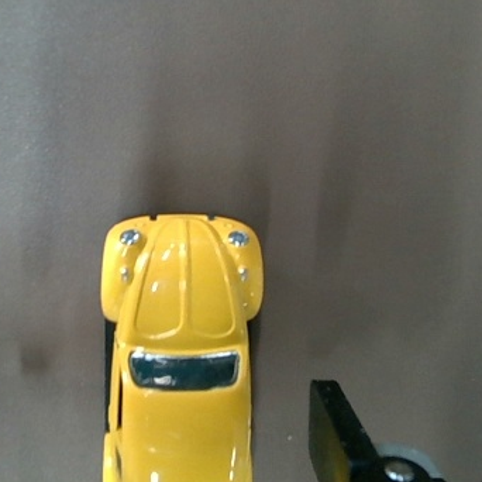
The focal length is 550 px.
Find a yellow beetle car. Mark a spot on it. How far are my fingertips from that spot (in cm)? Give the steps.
Where the fingertips would meet: pixel (151, 391), depth ≈ 16.4 cm
Yellow beetle car: pixel (183, 274), depth ≈ 15.0 cm
Ahead = object depth − fingertip depth = 15.0 − 16.4 = -1.4 cm
Right of the fingertips ≈ 1.0 cm
Down from the fingertips ≈ -3.8 cm
Straight-line distance = √(ahead² + right² + down²) = √((-1.4)² + 1.0² + (-3.8)²) = 4.2 cm
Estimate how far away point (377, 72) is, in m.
0.172
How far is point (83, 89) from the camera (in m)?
0.167
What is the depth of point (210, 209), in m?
0.174
